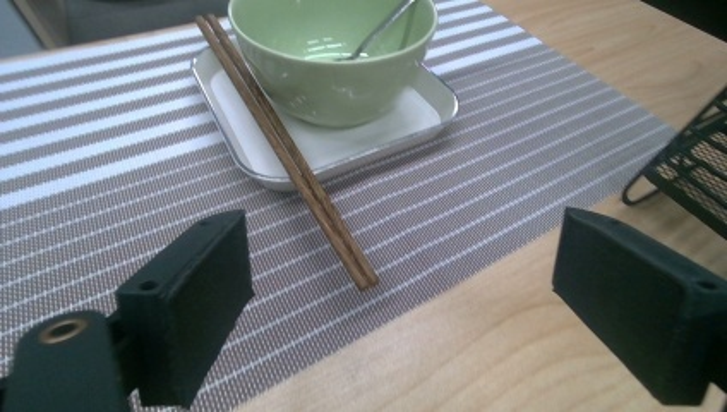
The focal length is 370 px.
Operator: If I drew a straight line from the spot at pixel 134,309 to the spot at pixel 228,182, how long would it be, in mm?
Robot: 165mm
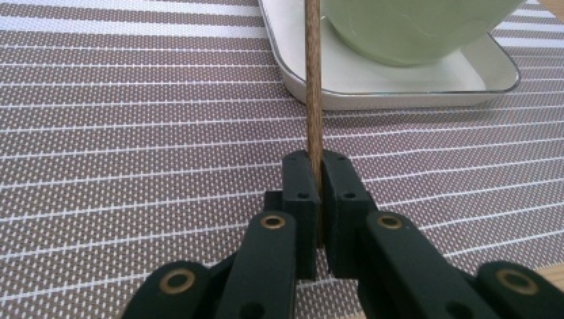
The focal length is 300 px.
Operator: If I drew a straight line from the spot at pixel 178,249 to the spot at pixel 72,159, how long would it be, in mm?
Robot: 57mm
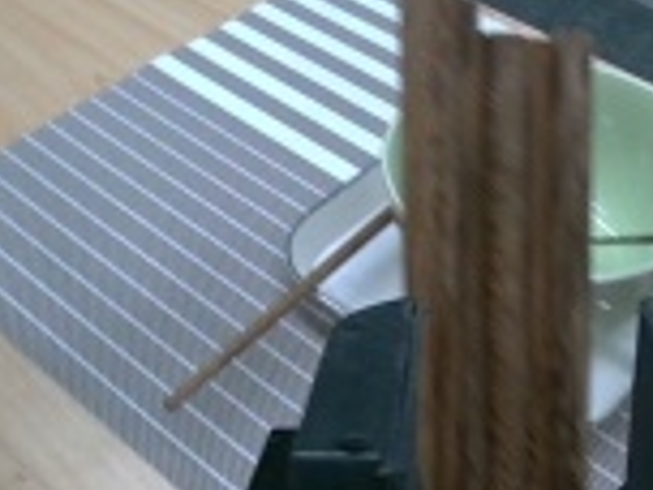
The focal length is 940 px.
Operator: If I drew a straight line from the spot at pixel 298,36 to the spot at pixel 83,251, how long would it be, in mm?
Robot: 175mm
